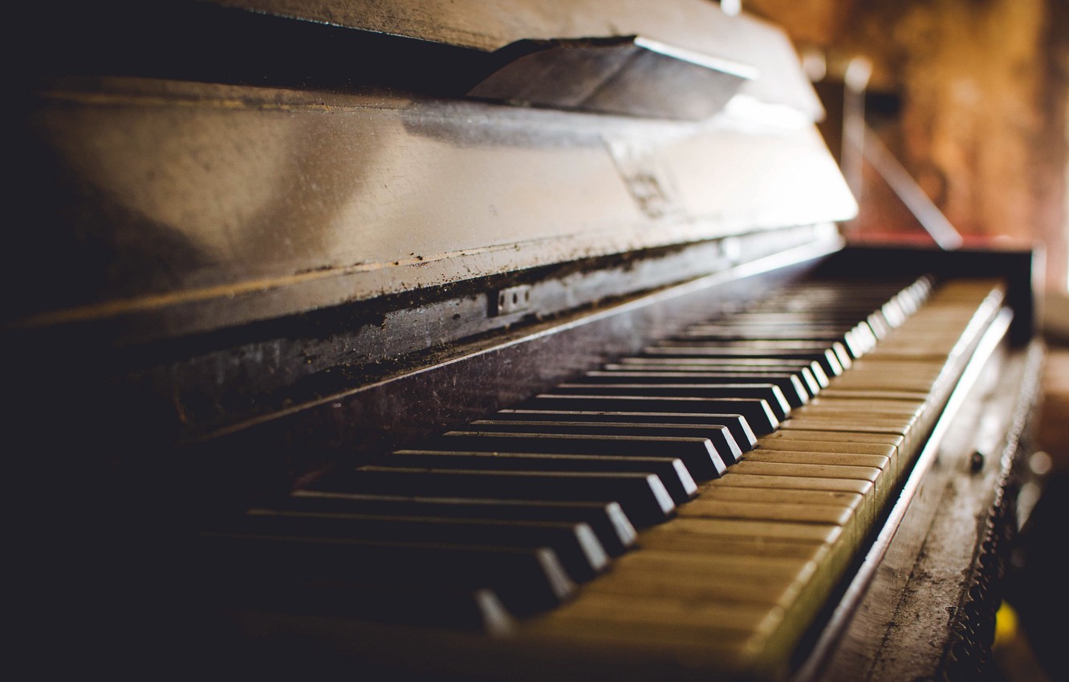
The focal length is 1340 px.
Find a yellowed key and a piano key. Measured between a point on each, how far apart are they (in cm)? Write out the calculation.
Yellowed key: pixel (800, 486), depth ≈ 37.0 cm
Piano key: pixel (436, 531), depth ≈ 31.4 cm
Offset in the image plane ≈ 9.6 cm
Depth offset = 37.0 − 31.4 = 5.6 cm
Total distance = √(offset in the image plane² + depth offset²) = √(9.6² + 5.6²) = 11.1 cm
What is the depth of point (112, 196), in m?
0.316
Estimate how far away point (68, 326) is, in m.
0.296
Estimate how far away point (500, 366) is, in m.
0.433
